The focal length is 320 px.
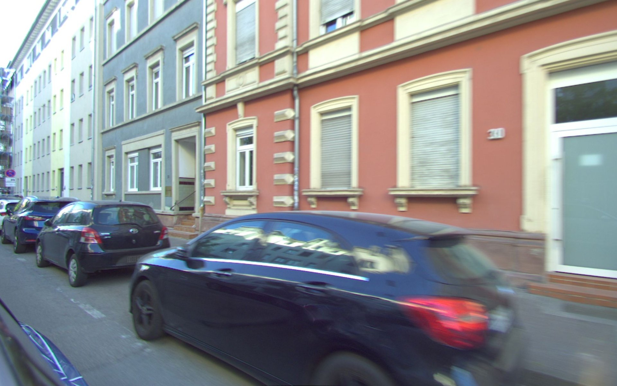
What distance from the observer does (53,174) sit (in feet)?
79.1

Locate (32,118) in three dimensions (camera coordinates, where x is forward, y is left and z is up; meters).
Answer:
(29.18, 24.68, 6.45)

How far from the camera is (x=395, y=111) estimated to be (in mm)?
6367

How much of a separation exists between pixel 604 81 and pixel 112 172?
18.7m

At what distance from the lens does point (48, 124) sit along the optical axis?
25.0m

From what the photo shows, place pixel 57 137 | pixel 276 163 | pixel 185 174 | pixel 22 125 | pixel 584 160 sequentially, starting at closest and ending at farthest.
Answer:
pixel 584 160, pixel 276 163, pixel 185 174, pixel 57 137, pixel 22 125

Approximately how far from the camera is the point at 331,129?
25.0 ft

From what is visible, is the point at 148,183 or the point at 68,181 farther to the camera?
the point at 68,181

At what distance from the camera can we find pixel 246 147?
30.8ft

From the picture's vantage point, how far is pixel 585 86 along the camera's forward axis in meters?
5.79

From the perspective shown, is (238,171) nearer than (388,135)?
No

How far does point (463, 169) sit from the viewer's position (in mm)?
5587

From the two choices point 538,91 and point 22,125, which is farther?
point 22,125

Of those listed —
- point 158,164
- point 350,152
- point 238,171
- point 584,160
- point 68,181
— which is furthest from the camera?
point 68,181

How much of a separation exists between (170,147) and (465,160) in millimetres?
10257

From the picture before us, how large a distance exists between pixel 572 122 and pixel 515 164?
0.93 metres

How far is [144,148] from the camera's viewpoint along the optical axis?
14.0 metres

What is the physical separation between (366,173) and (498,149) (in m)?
2.45

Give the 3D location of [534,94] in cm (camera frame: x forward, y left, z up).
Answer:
(491, -353, 145)

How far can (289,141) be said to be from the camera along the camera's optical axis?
8017 millimetres

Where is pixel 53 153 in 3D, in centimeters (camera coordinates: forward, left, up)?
(2382, 1861, 276)

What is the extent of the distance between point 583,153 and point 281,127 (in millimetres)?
5911

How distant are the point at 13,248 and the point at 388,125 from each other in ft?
33.6
